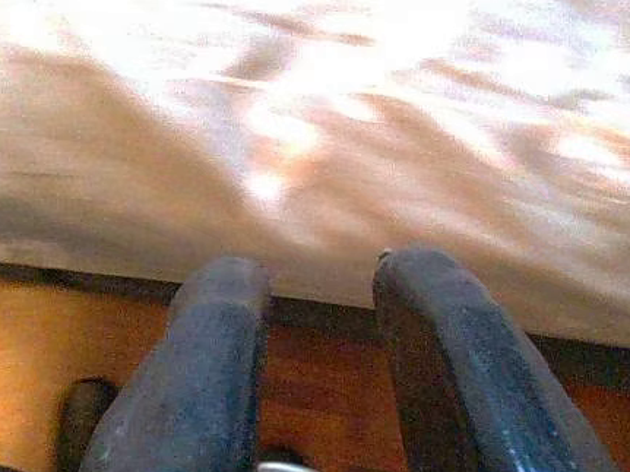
what is distance of pixel (225, 56) to the camera
=> The distance from the camera to pixel (225, 56) comes out to 26.4 cm.
what is distance of pixel (316, 155) to the camera
=> The distance from the camera to pixel (316, 155) comes out to 27.1 cm.
what is distance of pixel (563, 85) to the camera
=> The distance from the camera to pixel (563, 85) comes out to 26.7 cm.
what is distance of pixel (367, 124) to the camera
=> The distance from the camera to pixel (367, 124) comes out to 26.8 cm.
what is distance of pixel (442, 149) to the camera
=> The distance from the camera to pixel (442, 149) comes out to 26.9 cm.
what is distance of pixel (433, 107) to the camera
=> The distance from the camera to pixel (433, 107) comes out to 26.6 cm.
